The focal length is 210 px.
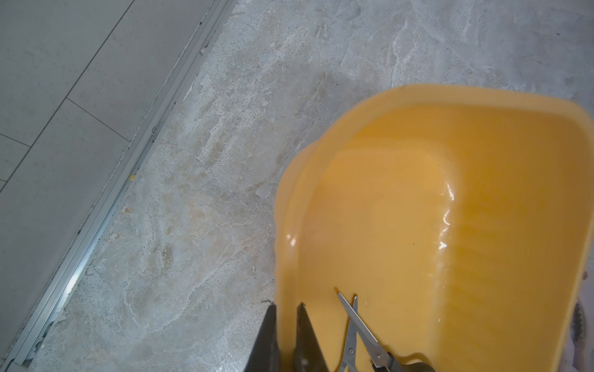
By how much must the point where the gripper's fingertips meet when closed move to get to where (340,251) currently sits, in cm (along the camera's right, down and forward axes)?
(3.6, -1.2, 5.1)

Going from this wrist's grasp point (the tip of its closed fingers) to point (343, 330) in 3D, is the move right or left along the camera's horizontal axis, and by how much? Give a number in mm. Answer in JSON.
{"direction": "right", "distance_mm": 39}

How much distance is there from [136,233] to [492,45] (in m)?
0.490

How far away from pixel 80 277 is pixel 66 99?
180 millimetres

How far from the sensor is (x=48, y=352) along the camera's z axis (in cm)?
20.0

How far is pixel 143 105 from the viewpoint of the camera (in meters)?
0.304

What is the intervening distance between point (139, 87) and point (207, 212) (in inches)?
8.29

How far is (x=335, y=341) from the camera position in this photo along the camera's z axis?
0.493ft

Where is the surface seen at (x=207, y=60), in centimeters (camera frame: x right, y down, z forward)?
(-11.1, -16.9, 28.0)

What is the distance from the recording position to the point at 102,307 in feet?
0.686

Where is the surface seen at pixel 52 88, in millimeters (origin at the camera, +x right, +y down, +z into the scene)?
(-243, -102, 212)

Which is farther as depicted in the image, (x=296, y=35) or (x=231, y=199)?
(x=296, y=35)

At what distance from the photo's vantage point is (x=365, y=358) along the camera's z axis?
15.5 cm

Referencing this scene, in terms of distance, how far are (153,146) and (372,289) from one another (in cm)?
27.6

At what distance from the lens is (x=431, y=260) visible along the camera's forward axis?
0.161 metres

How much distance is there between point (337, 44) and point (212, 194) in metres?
0.248

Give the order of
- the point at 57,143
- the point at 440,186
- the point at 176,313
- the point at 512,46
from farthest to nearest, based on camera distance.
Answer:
1. the point at 512,46
2. the point at 57,143
3. the point at 176,313
4. the point at 440,186

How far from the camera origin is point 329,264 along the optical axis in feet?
0.478

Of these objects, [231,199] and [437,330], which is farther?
[231,199]

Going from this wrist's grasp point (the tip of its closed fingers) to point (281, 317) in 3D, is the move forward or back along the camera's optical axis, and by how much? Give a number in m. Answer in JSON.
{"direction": "back", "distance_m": 0.027}

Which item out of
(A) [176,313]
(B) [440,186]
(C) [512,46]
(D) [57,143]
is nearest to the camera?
(B) [440,186]

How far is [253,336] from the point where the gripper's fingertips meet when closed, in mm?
133

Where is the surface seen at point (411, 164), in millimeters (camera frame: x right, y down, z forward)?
(86, -20, 147)

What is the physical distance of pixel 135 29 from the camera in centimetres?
26.8

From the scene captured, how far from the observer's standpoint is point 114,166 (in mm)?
293

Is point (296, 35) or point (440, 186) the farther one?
point (296, 35)

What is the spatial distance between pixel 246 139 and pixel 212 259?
0.131 meters
